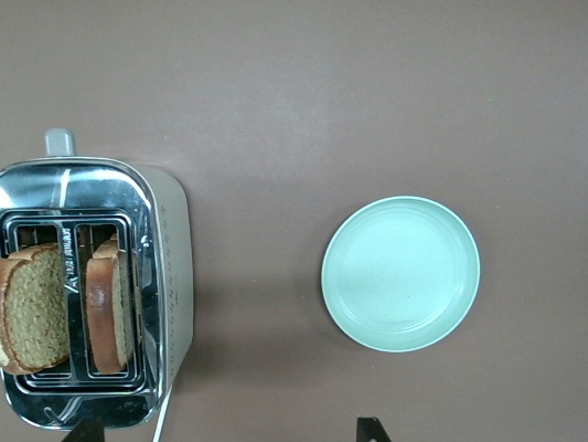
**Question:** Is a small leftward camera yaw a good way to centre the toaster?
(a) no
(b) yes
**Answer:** (b)

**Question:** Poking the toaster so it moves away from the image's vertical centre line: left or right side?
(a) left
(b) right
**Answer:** (b)

